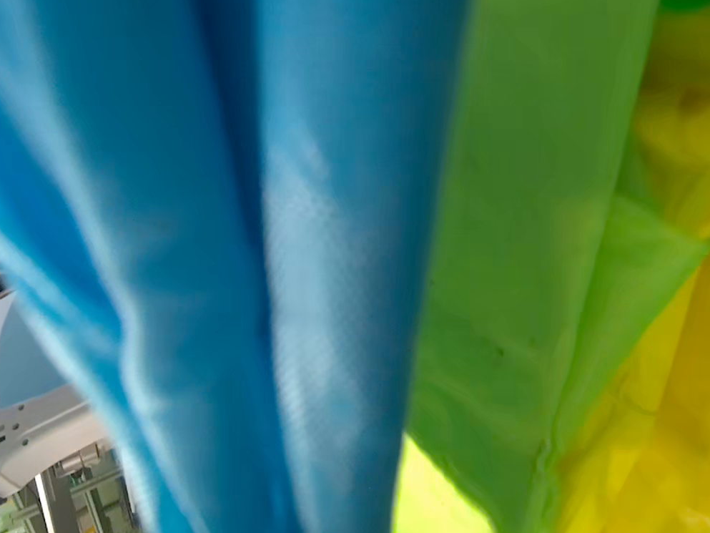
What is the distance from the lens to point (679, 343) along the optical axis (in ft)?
0.518

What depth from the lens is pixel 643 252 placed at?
121 mm

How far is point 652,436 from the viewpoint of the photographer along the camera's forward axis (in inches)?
6.73

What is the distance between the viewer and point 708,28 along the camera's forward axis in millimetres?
104

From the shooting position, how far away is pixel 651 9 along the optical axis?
0.337 feet

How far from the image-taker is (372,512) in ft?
0.238

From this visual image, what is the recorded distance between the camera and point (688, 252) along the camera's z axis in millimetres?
119

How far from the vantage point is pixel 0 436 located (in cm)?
41.7

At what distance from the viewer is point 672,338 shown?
0.513 feet
